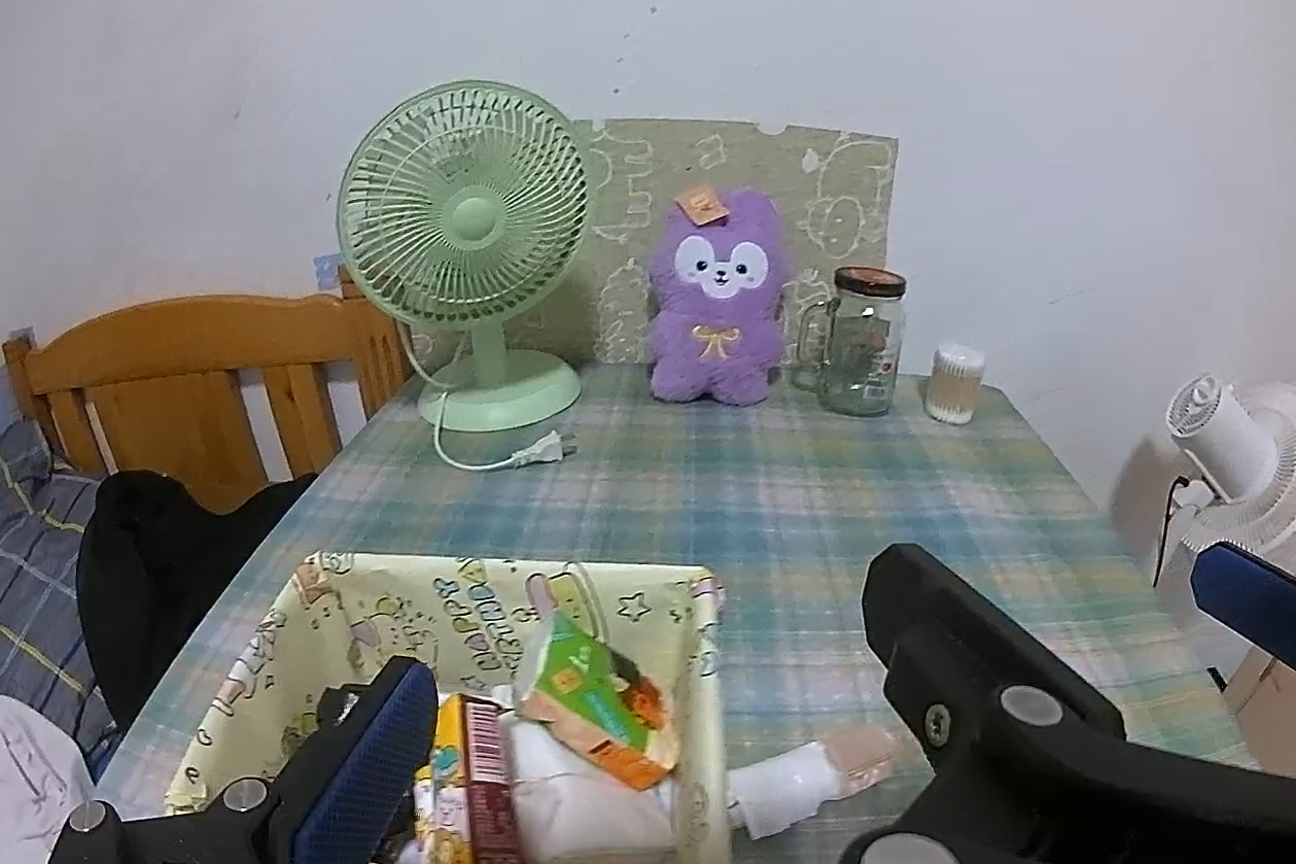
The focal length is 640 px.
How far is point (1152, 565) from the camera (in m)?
0.68
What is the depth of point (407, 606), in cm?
27.8
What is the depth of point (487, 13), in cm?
51.1
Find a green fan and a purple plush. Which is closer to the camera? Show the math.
Green fan: pixel (463, 194), depth ≈ 43.1 cm
Purple plush: pixel (715, 277), depth ≈ 59.0 cm
Comparison: 43.1 < 59.0
Answer: green fan
